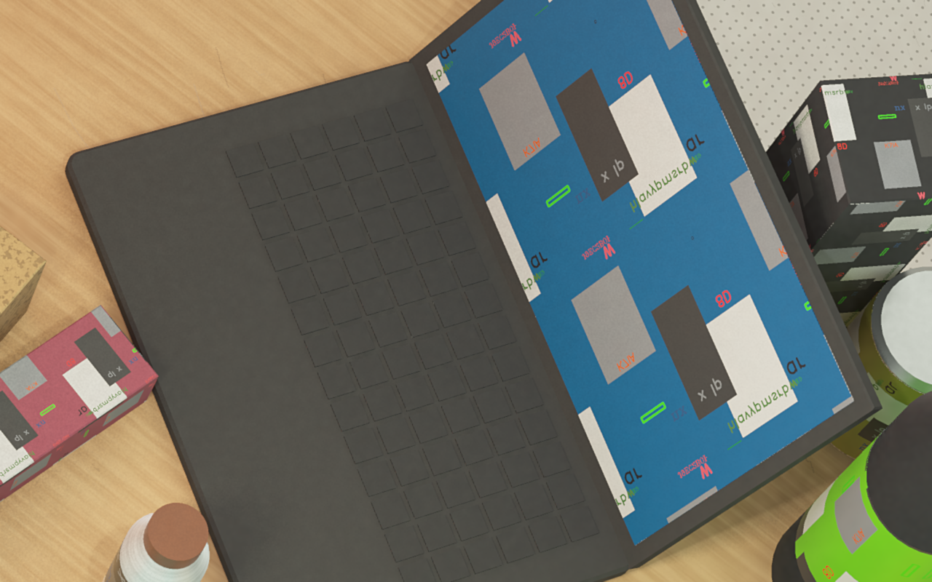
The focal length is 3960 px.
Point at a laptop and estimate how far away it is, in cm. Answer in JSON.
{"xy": [477, 304], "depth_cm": 211.9}
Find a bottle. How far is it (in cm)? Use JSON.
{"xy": [163, 548], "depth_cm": 192.4}
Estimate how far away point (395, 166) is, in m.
2.139
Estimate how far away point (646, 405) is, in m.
2.066
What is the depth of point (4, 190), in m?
2.090
